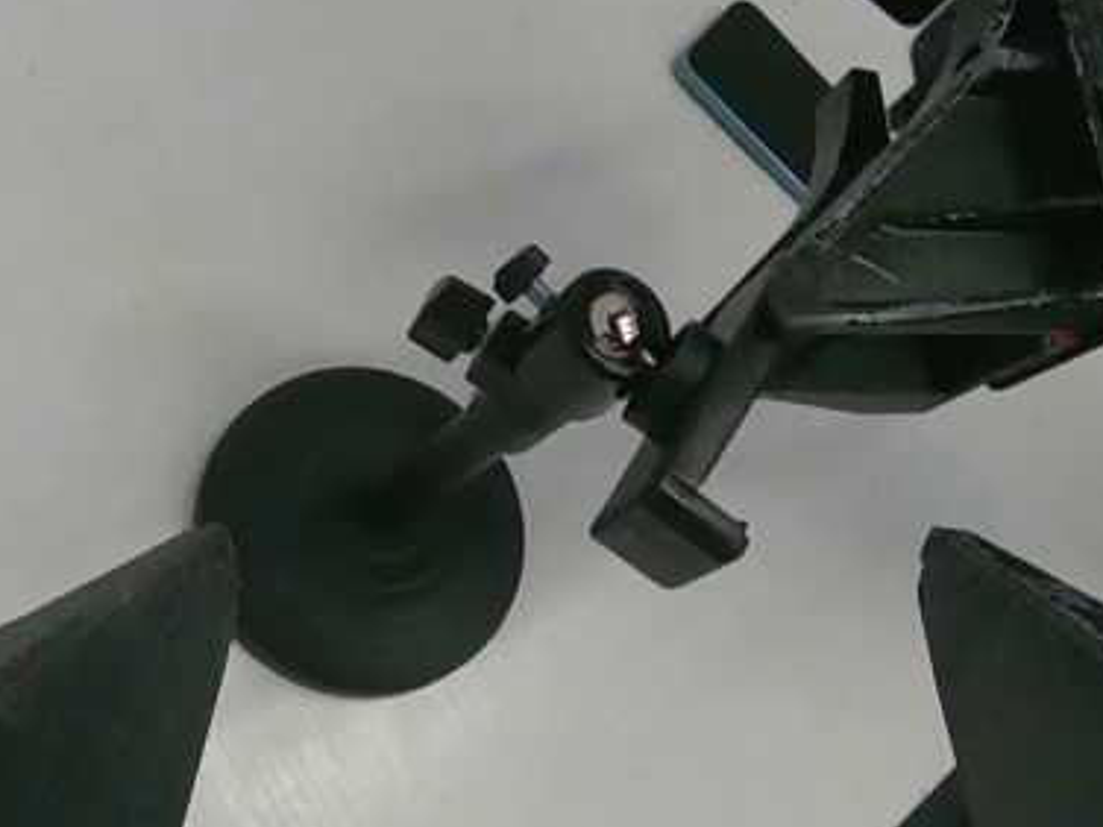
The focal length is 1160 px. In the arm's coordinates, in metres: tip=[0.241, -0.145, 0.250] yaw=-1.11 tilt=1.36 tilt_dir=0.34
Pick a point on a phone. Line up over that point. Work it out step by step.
Phone: at (746, 74)
Spot straight below the gripper: (195, 781)
Error right in the image ≈ 0.205 m
Error up in the image ≈ 0.336 m
Image right, in the arm's axes = (cos(yaw), sin(yaw)) = (cos(-1.11), sin(-1.11)) = (0.445, -0.896)
Image up, in the arm's axes = (-sin(yaw), cos(yaw)) = (0.896, 0.445)
Move = error right × image right + error up × image up = 0.205 × (0.445, -0.896) + 0.336 × (0.896, 0.445) = (0.392, -0.034) m
Target = tip + move = (0.241, -0.145) + (0.392, -0.034) = (0.633, -0.179) m
Distance to move = √(0.392² + (-0.034)²) = 0.393 m
Lined up before moving (within 0.02 m)? 0.393 ≥ 0.02, so no
